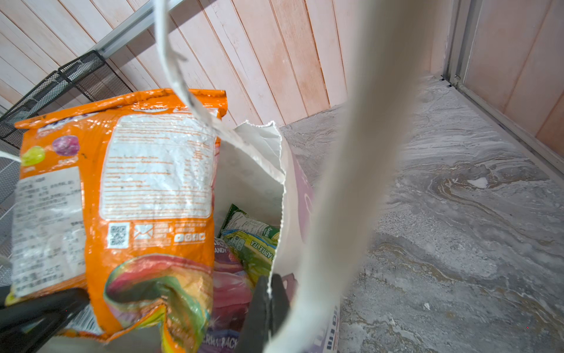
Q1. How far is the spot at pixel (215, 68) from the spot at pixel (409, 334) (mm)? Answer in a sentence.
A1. The vector from the spot at pixel (215, 68) to the spot at pixel (409, 334) has a length of 612 mm.

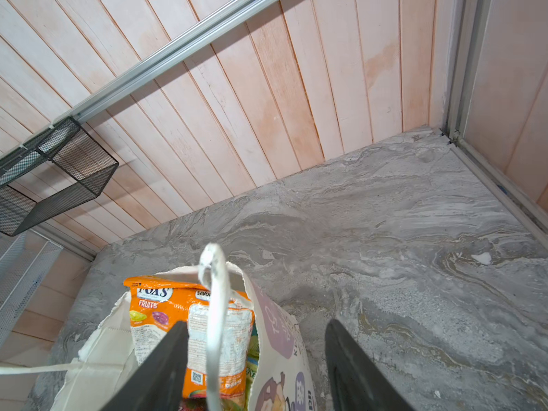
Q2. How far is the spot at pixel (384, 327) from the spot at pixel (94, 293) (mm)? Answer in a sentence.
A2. The vector from the spot at pixel (384, 327) to the spot at pixel (94, 293) has a length of 826 mm.

